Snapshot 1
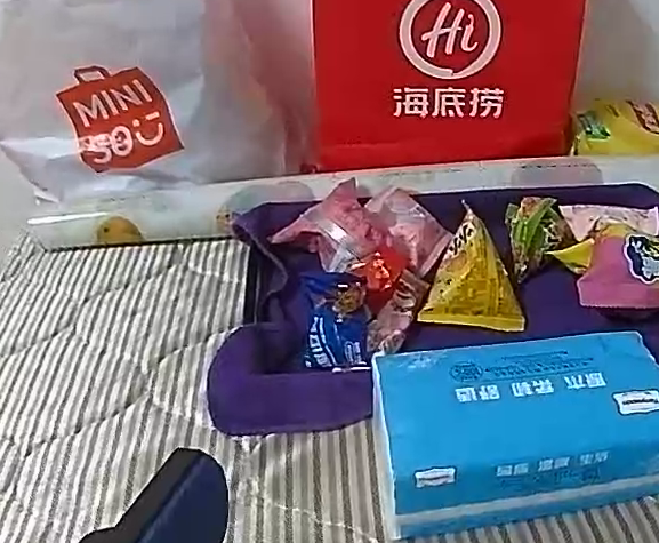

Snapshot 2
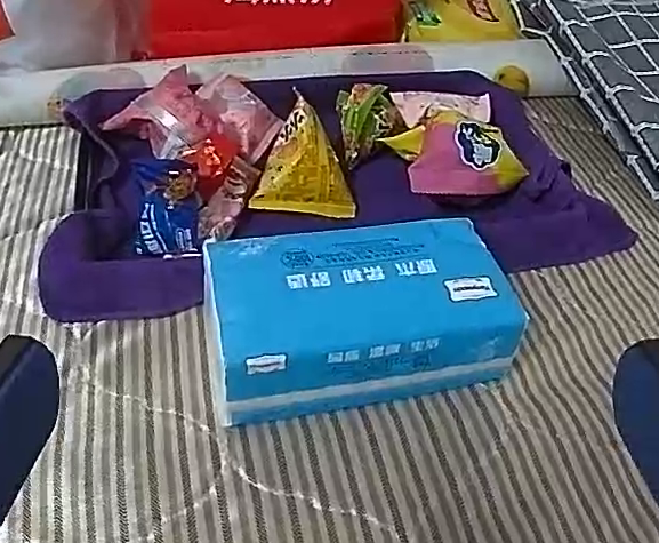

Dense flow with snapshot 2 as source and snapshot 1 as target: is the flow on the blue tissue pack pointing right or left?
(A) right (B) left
A
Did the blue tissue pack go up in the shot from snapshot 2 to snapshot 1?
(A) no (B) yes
A
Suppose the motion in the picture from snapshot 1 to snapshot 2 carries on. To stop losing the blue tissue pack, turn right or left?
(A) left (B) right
A
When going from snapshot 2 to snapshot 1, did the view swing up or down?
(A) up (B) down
A
